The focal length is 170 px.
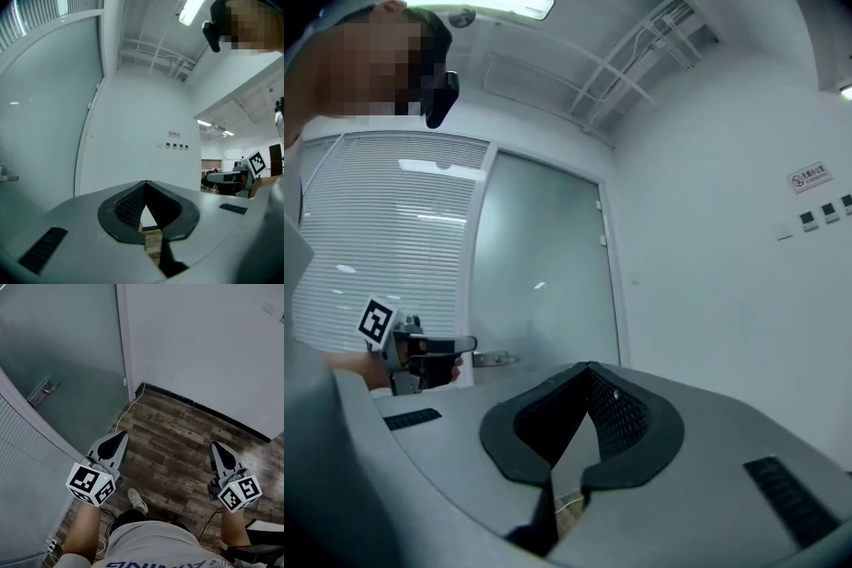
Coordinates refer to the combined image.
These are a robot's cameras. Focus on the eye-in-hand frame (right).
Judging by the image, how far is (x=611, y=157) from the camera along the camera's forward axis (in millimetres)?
1608

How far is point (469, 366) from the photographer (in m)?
0.647

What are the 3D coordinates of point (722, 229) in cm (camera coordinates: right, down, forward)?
(89.5, -31.4, 72.1)

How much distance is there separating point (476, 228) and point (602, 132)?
1993 mm

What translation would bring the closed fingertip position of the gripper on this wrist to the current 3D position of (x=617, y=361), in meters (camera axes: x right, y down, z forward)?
(0.336, 0.488, 0.967)

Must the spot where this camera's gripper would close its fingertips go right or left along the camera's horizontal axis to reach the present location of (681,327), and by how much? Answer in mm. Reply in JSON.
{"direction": "right", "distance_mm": 723}

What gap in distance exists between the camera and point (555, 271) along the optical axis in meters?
1.022

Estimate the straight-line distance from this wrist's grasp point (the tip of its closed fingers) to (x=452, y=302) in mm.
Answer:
766

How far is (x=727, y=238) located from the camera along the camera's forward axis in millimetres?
699

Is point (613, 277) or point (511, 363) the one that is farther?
point (613, 277)

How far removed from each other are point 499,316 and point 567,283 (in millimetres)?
450

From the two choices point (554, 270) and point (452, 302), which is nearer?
point (452, 302)

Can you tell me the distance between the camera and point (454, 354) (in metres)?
0.214

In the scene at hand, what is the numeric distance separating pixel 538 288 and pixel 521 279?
0.109 meters

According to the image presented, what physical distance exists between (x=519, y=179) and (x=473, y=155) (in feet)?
1.173

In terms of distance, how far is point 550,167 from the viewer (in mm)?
1207

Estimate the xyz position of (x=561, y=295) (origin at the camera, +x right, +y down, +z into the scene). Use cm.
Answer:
(-4.4, 7.0, 100.2)

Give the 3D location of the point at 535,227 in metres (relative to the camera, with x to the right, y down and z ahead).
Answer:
(-0.211, -0.362, 1.028)

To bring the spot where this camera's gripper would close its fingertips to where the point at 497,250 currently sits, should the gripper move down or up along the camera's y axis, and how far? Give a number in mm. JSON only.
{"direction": "up", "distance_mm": 235}

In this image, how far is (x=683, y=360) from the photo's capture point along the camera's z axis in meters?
0.882

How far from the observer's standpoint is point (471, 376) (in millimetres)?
637

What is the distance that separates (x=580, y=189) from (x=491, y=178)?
71.6cm

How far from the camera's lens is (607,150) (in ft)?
5.346

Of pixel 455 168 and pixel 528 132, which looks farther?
pixel 528 132

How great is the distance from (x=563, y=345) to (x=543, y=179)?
1.168 metres
